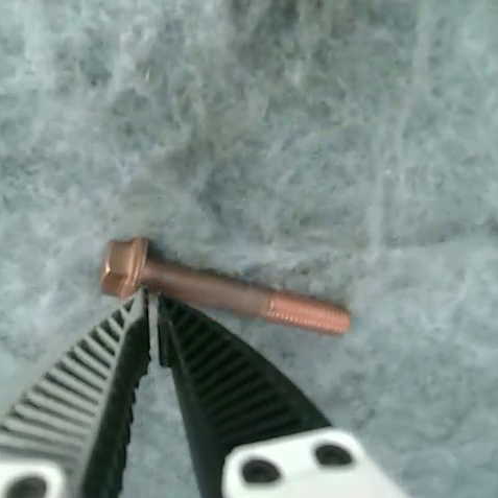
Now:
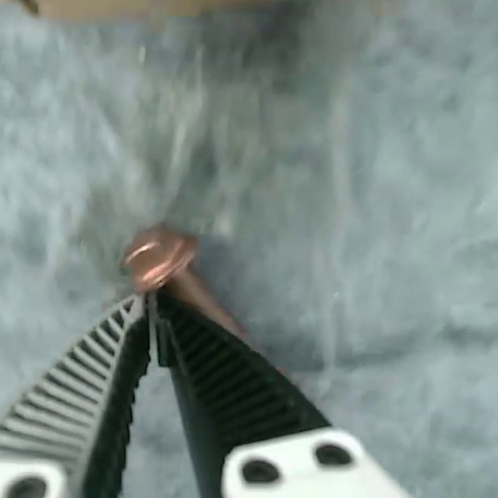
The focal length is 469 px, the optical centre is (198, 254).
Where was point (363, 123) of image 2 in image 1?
out of view
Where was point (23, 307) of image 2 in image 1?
[89, 121]
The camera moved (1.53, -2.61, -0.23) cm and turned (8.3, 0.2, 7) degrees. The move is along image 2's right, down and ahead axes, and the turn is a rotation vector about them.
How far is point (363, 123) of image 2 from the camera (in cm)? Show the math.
In image 1: out of view, so can't triangulate
Depth by eye ≈ 12.1 cm
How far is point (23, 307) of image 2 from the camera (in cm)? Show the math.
In image 1: (89, 121)
Lens distortion: small
With the camera's turn undone = (89, 121) rotated by (-8.3, -0.2, -7) degrees = (79, 206)
Shift in y = 206 − 307 = -101 px
Pixels from centre = 206 − 254 = -48 px
Depth = (focal length × move down − pixels from centre × move ahead) / shift = (469 × (-2.61) − (-48) × (-0.23)) / (-101) = (-1224.09 − 11.04) / (-101) = -1235.13 / (-101) = 12.2 cm
